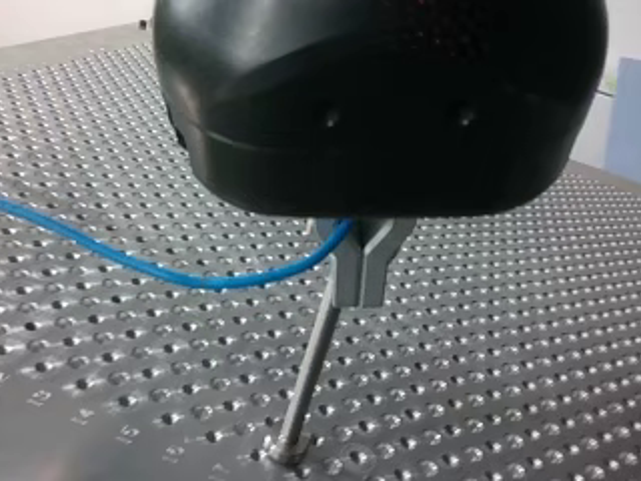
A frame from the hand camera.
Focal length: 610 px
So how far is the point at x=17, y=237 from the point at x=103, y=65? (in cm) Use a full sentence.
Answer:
A straight line from the point at x=17, y=237 to the point at x=103, y=65 would be 36.0 centimeters long.
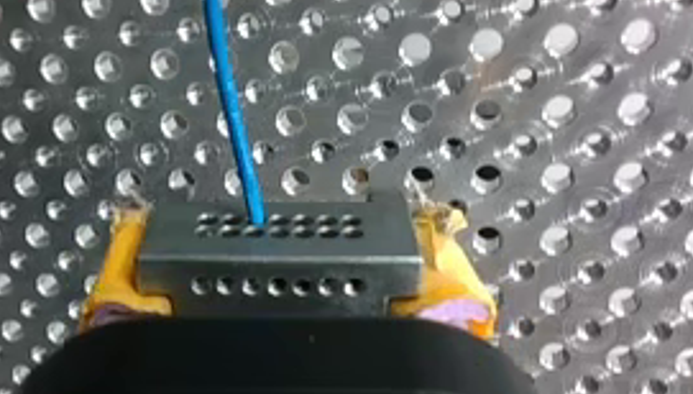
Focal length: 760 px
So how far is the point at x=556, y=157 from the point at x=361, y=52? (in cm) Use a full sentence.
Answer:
A straight line from the point at x=556, y=157 to the point at x=361, y=52 would be 6.6 centimeters long.
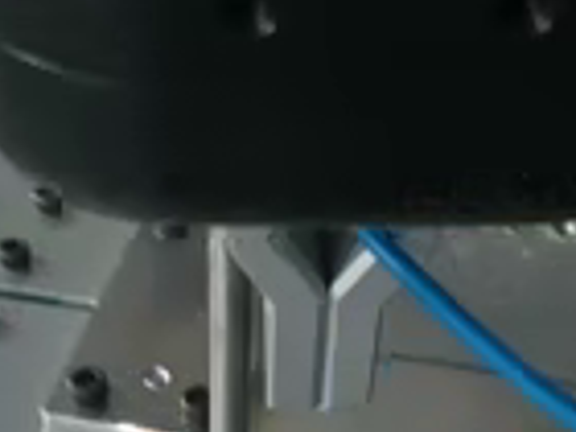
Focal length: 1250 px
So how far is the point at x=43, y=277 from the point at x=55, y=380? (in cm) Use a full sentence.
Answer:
A straight line from the point at x=43, y=277 to the point at x=55, y=380 would be 4.5 centimeters long.
